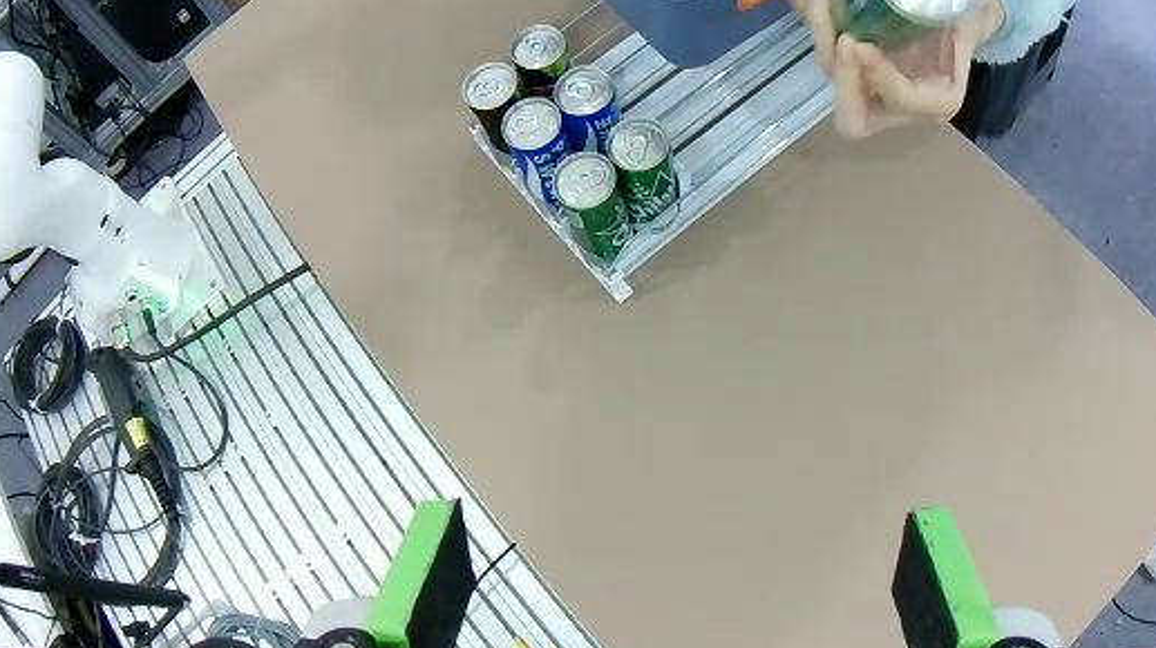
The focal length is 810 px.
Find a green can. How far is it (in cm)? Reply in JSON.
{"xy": [638, 146], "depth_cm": 64.8}
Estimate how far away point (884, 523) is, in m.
0.666
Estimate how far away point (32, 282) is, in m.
1.893
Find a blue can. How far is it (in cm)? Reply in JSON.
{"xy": [533, 135], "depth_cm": 65.8}
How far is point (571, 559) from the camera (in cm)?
67.7
